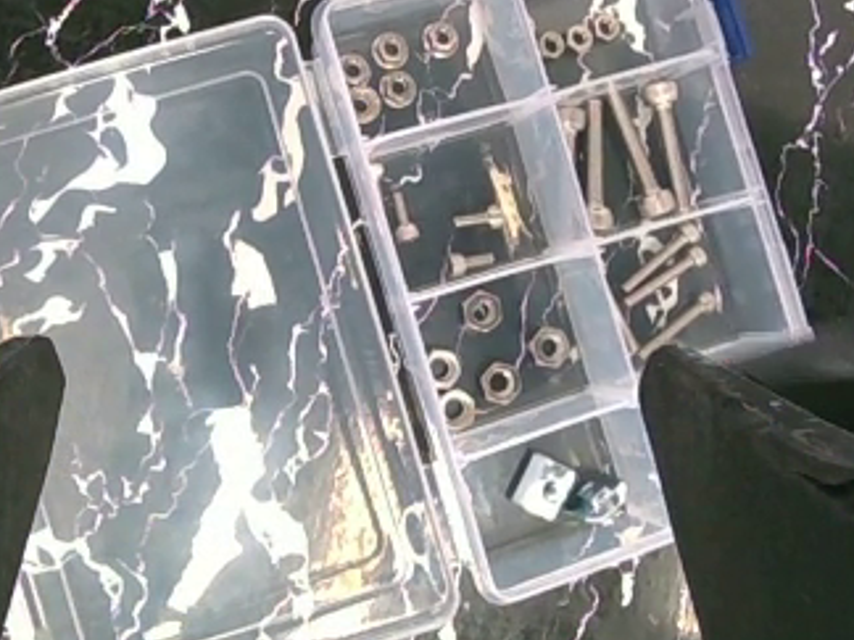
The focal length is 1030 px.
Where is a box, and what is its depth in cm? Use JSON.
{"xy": [246, 509], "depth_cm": 34.4}
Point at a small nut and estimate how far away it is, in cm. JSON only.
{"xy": [481, 309], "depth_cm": 36.2}
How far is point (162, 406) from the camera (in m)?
0.342
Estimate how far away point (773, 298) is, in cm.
35.2
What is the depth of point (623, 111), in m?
0.371
